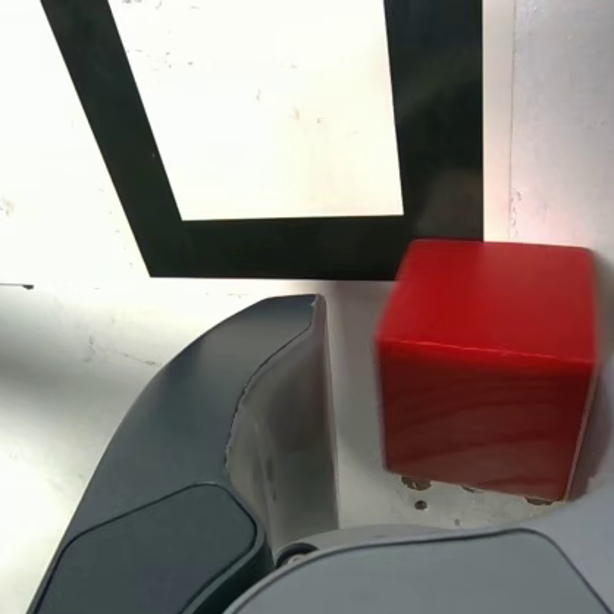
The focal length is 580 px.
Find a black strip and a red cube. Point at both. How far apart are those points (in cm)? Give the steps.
Black strip: at (435, 47), depth ≈ 11.1 cm
Red cube: at (488, 337), depth ≈ 10.4 cm
Offset in the image plane ≈ 5.7 cm
Depth offset = 11.1 - 10.4 = 0.7 cm
Distance = sqrt(offset in the image plane^2 + depth offset^2) = sqrt(5.7^2 + 0.7^2) = 5.7 cm
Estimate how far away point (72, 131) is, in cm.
15.0
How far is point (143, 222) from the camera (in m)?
0.161
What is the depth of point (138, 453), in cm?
8.1
